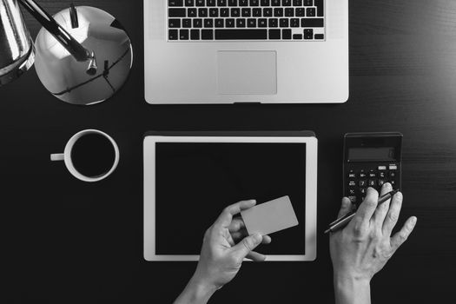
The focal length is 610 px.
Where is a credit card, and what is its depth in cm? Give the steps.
Pixel: (270, 216)
Opposite edges: (244, 222), (294, 211)
Size in the image = sqrt((294 - 244)**2 + (222 - 211)**2) = 51 px
Real size ~ 8.7 cm
Distance = focal length * real size / size in the image = 610 * 8.7 / 51 = 104.1 cm
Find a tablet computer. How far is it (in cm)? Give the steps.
Pixel: (225, 183)
Opposite edges: (145, 194), (315, 181)
Size in the image = sqrt((315 - 145)**2 + (194 - 181)**2) = 170 px
Real size ~ 29.3 cm
Distance = focal length * real size / size in the image = 610 * 29.3 / 170 = 105.1 cm
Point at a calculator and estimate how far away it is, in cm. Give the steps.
Pixel: (371, 162)
Opposite edges: (348, 197), (391, 132)
Size in the image = sqrt((391 - 348)**2 + (197 - 132)**2) = 78 px
Real size ~ 13.5 cm
Distance = focal length * real size / size in the image = 610 * 13.5 / 78 = 105.6 cm
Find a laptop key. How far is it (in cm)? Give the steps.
Pixel: (241, 34)
Opposite edges: (215, 35), (267, 34)
Size in the image = sqrt((267 - 215)**2 + (35 - 34)**2) = 52 px
Real size ~ 8.7 cm
Distance = focal length * real size / size in the image = 610 * 8.7 / 52 = 102.1 cm
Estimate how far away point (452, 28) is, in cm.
106.9
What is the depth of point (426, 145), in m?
1.079
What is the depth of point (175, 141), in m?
1.029
